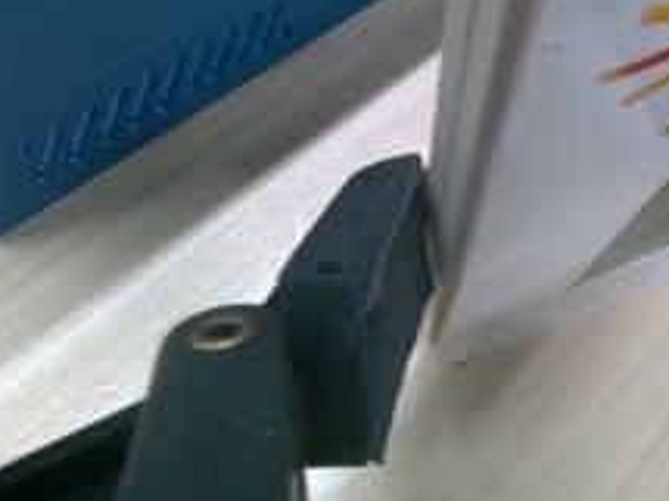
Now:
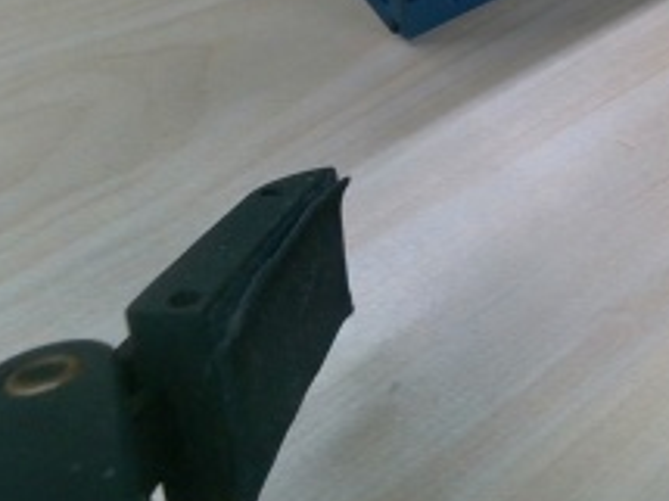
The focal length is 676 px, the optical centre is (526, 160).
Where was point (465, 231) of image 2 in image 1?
hidden
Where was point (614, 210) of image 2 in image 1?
hidden
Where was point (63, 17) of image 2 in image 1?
out of view
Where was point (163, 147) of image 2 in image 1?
out of view
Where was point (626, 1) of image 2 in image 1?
[303, 127]
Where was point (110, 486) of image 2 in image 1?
on the gripper
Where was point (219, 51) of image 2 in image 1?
out of view
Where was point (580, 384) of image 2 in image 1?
out of view
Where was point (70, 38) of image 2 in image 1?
out of view
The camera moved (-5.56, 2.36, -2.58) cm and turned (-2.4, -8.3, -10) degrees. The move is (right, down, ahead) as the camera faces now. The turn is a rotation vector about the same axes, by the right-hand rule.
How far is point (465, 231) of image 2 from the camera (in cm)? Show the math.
Match in image 1: hidden, so can't triangulate
Depth ≈ 15.2 cm
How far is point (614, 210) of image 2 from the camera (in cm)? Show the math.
Match in image 1: hidden, so can't triangulate
Depth ≈ 16.1 cm
